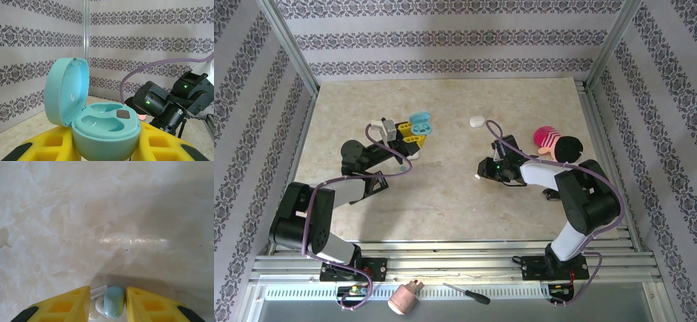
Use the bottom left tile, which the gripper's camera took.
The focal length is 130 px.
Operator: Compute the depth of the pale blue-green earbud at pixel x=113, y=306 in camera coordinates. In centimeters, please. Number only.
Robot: 8.7
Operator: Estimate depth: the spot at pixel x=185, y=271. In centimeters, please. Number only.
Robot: 7.8
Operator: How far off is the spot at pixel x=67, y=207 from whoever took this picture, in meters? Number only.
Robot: 0.118
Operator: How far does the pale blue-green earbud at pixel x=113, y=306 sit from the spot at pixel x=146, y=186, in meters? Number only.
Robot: 0.082
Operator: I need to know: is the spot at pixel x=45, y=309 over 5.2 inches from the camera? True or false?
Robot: false
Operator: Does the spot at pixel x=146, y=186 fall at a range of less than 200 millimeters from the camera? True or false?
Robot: true
